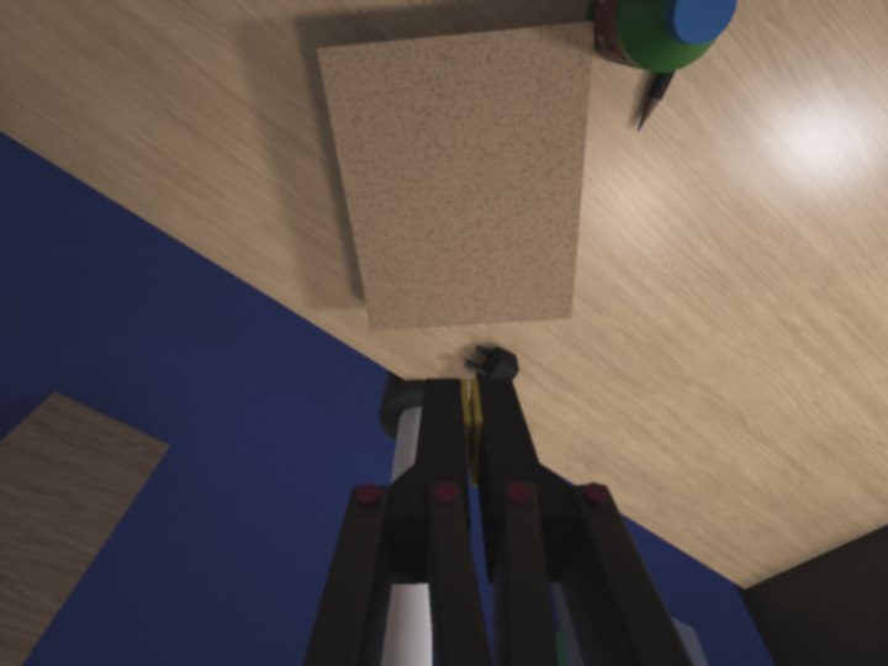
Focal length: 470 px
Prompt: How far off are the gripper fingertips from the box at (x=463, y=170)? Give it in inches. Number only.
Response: 10.4

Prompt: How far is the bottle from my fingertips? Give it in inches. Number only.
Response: 9.8

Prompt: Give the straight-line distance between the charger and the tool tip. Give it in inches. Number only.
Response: 13.6

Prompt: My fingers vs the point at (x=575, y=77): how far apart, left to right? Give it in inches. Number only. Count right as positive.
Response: +3.5

